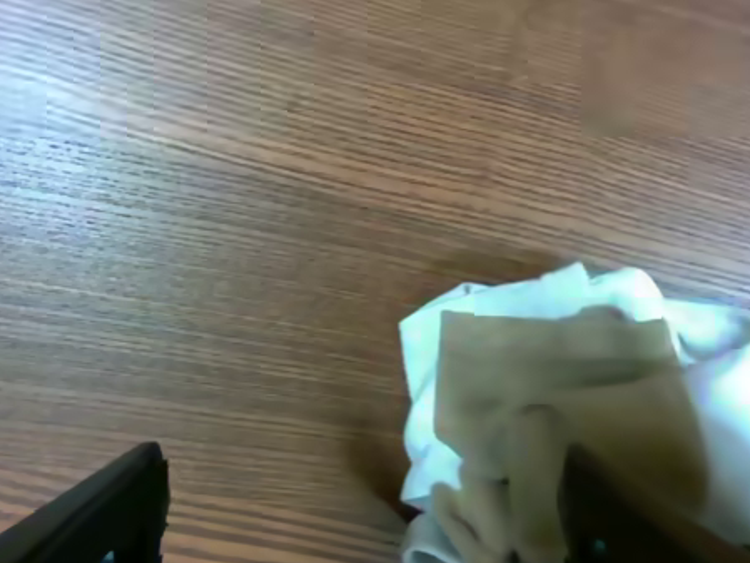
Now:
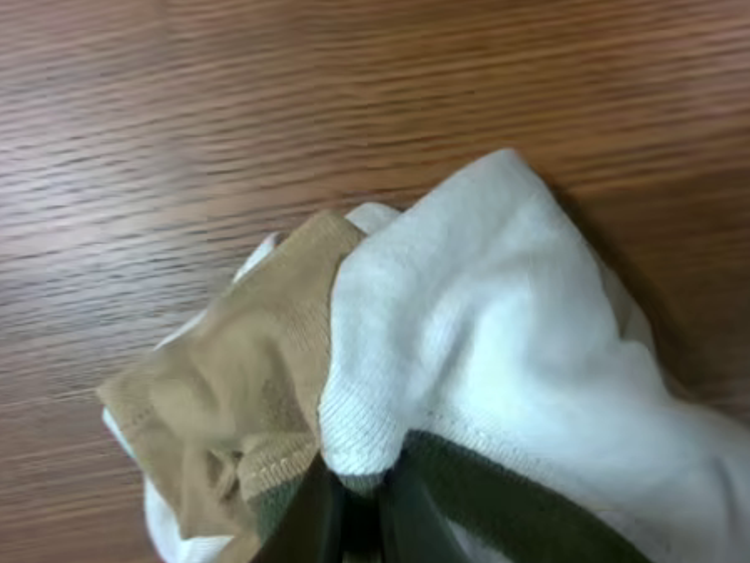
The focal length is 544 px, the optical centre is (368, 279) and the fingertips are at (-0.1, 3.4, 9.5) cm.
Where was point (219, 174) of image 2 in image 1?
[500, 184]
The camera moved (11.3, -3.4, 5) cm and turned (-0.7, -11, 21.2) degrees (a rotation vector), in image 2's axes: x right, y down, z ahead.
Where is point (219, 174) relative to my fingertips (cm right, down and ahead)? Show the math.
Same point in image 1: (500, 184)
Lens distortion: small
Corrected for the turn = (500, 184) rotated by (0.7, 11, -21.2) degrees = (567, 107)
Parallax in x = 567 - 219 = 348 px
Pixels from centre = 567 - 368 = 199 px
Depth = (focal length * move right - pixels from centre * move ahead) / parallax = (544 * 11.3 - 199 * 5) / 348 = (6147.2 - 995) / 348 = 5152.2 / 348 = 14.8 cm
Right of the camera = (x - centre x) * depth / focal length = (219 - 368) * 14.8 / 544 = -4.1 cm
Down from the camera = (y - centre y) * depth / focal length = (174 - 279) * 14.8 / 544 = -2.9 cm
Offset = (right, down, depth) - fingertips = (-4.1, -2.9, 14.8) - (-0.1, 3.4, 9.5) = (-4.0, -6.3, 5.3) cm
Between the fingers? no
